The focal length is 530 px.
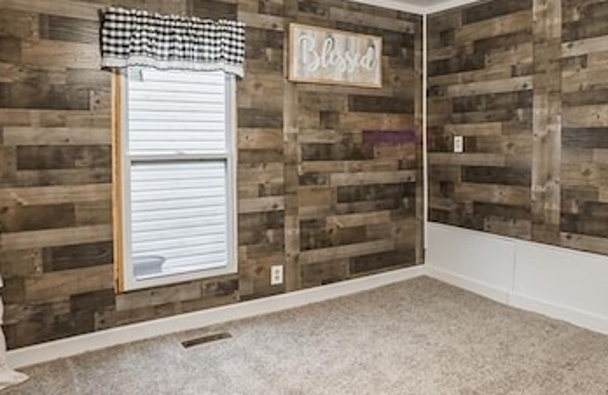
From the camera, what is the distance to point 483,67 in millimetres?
4167

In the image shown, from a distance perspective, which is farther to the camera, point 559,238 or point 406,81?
point 406,81

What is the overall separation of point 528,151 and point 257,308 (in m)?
2.36

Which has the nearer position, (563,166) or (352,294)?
(563,166)

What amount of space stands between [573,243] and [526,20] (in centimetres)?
171

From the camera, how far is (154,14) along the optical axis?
11.9 ft

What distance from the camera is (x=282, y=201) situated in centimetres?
424

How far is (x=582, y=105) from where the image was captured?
340 cm

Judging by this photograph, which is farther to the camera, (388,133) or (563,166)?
(388,133)

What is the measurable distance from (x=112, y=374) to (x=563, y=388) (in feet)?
8.07

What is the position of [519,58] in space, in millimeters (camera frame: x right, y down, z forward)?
(1660, -1069, 3825)

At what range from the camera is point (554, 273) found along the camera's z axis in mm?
3719

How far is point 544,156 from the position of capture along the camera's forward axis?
3.72m

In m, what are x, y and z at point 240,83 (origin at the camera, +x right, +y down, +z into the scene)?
(-0.45, -0.85, 3.98)

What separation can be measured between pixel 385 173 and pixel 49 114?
2545 mm

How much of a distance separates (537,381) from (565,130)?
1749mm

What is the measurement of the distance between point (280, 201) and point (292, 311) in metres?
0.83

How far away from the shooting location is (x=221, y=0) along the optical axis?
12.7 ft

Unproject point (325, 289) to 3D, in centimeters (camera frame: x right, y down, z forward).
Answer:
(20, 73, 444)

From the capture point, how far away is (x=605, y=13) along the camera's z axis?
3195 mm

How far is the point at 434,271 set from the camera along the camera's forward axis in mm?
4861
